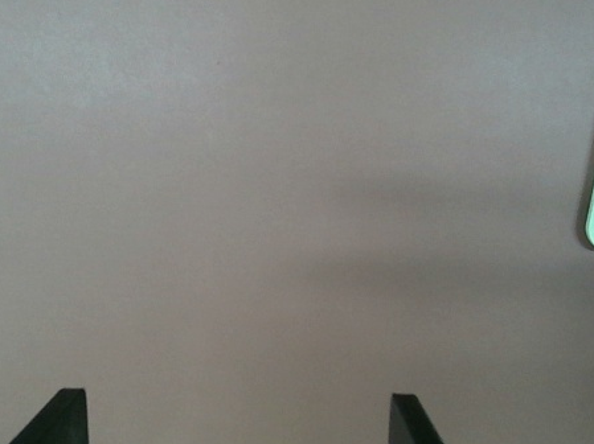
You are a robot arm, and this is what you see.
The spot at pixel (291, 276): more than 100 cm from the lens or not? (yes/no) No
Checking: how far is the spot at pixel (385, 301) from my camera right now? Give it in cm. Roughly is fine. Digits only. 64
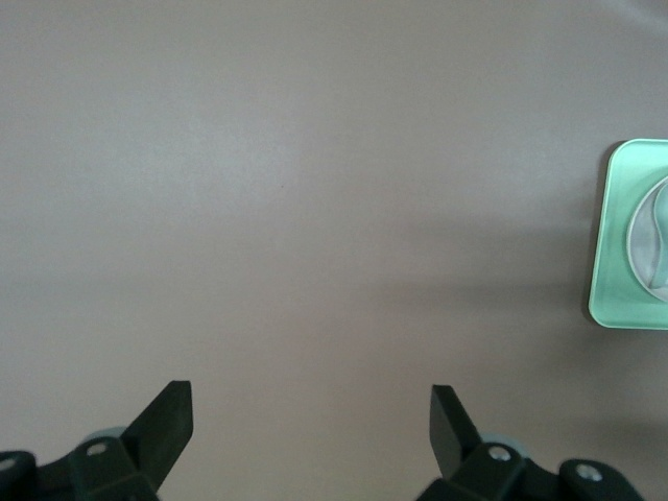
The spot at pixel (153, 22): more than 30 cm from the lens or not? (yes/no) Yes
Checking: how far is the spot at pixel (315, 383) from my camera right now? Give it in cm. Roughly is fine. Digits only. 61
